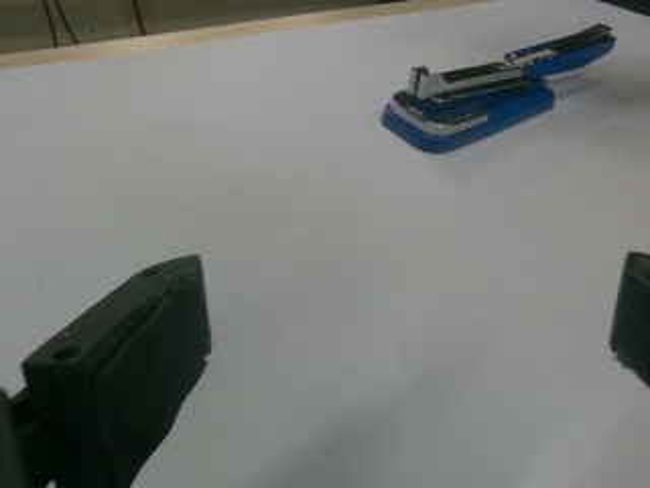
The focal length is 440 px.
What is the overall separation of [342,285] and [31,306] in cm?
12.2

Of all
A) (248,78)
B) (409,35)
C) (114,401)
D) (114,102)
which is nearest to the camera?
(114,401)

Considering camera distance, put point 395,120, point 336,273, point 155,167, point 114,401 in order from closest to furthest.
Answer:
point 114,401 → point 336,273 → point 155,167 → point 395,120

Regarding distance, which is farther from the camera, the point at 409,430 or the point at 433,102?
the point at 433,102

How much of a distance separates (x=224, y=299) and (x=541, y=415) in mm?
127

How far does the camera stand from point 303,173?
24.9cm

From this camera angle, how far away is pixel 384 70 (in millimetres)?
357

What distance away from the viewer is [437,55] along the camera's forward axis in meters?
0.385

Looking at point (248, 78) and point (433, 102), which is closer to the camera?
point (433, 102)

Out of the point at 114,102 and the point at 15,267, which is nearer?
the point at 15,267

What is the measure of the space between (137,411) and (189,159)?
8.16 inches

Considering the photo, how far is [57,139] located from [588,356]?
0.297 m

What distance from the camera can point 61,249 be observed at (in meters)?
0.204

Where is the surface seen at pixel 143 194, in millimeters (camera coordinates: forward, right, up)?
(234, -92, 25)

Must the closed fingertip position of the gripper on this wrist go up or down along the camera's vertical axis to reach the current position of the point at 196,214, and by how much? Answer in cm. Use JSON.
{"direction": "up", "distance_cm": 2.2}

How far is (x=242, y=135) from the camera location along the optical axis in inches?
10.93

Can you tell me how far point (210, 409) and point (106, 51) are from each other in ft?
1.277

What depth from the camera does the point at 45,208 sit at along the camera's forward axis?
0.737 ft

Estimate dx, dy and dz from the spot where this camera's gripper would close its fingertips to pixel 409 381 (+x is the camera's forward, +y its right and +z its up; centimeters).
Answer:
(4.5, 1.0, -4.2)

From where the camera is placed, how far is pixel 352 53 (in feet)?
1.244

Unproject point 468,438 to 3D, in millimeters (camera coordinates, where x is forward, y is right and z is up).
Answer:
(141, 47, -64)

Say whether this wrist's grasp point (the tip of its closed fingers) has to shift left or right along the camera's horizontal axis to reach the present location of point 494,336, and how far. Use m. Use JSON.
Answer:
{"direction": "right", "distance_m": 0.047}

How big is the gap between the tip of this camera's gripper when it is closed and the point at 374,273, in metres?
0.083

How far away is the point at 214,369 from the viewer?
0.529 feet

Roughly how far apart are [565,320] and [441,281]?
54 mm

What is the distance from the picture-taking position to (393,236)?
0.212m

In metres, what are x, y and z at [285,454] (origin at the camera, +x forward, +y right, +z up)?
(0.139, -0.012, -0.066)
